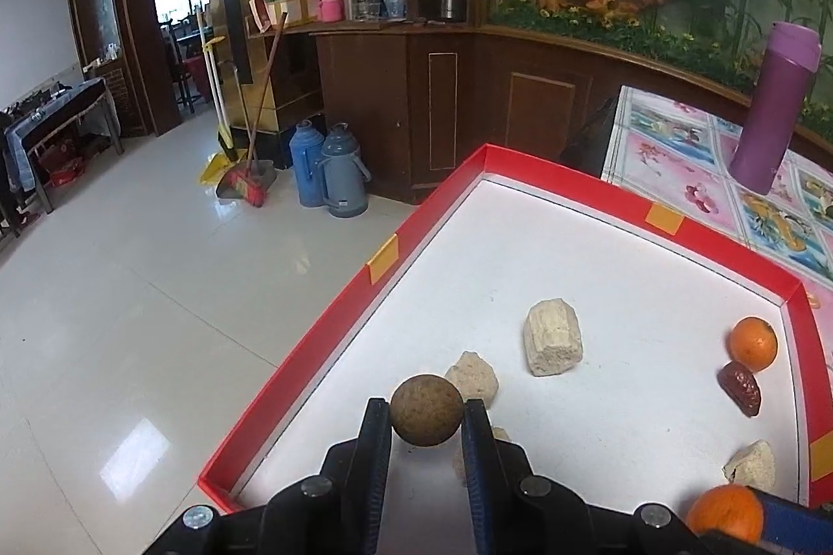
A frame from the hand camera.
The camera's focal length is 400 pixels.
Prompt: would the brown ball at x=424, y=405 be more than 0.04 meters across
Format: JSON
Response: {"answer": false}

